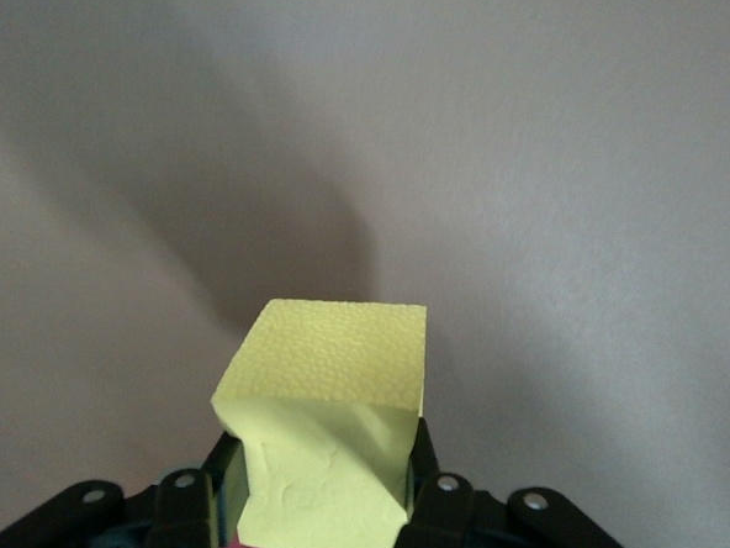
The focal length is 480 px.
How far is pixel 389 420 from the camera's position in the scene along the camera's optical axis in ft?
0.424

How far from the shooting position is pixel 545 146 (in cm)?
20.4

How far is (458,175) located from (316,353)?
0.106 metres

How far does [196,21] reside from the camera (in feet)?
0.624

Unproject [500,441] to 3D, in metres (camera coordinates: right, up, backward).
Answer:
(0.074, -0.091, -0.261)

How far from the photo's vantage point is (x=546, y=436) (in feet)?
0.850

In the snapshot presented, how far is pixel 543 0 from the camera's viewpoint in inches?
7.24

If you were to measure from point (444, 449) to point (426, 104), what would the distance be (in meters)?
0.181

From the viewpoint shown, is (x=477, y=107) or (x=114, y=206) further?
(x=114, y=206)

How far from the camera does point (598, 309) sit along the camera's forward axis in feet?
0.757

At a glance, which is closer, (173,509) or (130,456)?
(173,509)

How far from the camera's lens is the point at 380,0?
0.186 m

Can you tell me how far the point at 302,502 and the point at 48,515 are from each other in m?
0.069

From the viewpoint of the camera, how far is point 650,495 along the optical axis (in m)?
0.272

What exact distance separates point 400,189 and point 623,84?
9.9 centimetres

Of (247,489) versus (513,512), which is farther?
(247,489)

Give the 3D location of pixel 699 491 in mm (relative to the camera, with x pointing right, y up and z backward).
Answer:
(189, -123, -270)

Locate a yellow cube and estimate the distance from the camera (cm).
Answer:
[329, 436], 13.4 cm
